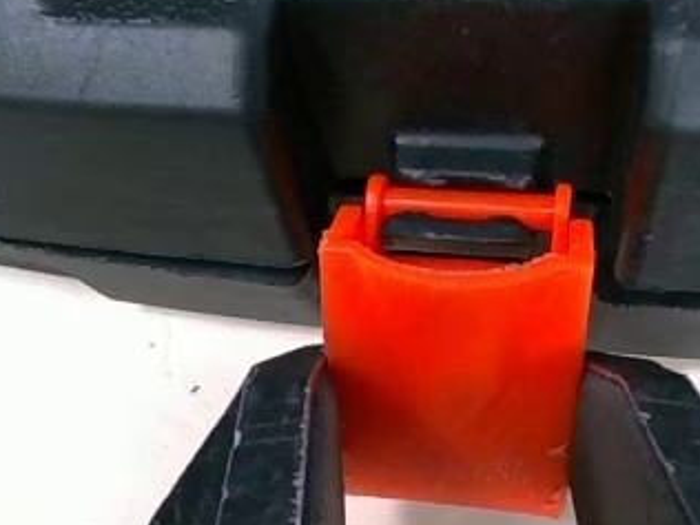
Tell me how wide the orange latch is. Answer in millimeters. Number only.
28
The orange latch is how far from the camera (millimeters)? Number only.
96
